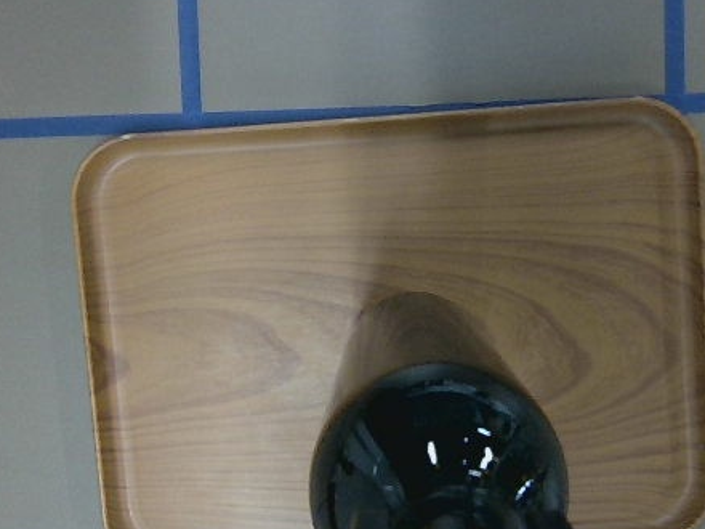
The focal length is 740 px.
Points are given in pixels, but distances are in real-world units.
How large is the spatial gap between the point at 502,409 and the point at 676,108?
248mm

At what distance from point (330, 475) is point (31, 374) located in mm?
256

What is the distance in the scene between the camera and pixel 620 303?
36.5cm

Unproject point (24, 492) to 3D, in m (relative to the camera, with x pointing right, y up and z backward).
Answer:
(-0.171, -0.119, -0.396)

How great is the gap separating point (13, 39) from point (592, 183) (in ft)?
0.981

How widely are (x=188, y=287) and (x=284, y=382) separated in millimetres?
68

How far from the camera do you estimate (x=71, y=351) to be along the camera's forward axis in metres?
0.392

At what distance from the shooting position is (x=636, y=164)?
36.2cm

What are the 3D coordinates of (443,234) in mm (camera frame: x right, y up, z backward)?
(46, 15, -372)

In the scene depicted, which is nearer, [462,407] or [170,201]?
[462,407]

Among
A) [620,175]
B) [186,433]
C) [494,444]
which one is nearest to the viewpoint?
[494,444]

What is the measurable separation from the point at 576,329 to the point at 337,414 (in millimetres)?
205

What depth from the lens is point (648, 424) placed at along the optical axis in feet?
1.202

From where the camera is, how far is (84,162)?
0.379 meters

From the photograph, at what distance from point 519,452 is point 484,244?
0.660 feet

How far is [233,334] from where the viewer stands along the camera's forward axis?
1.256 feet

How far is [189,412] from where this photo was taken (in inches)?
15.19

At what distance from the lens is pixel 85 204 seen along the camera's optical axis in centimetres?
38.4

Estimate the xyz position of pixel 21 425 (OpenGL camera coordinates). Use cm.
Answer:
(-17.1, -8.4, -39.5)

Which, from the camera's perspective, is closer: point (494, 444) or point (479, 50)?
point (494, 444)

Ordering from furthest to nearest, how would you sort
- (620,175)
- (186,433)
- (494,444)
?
(186,433)
(620,175)
(494,444)

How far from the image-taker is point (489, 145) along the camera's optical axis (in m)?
0.368

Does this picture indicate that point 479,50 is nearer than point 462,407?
No
